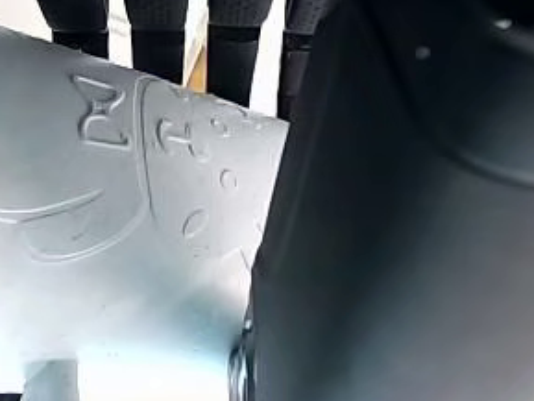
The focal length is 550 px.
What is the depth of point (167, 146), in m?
0.10
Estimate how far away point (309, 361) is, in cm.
6.0
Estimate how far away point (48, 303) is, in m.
0.09
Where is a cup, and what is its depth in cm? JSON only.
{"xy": [15, 230], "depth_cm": 8.2}
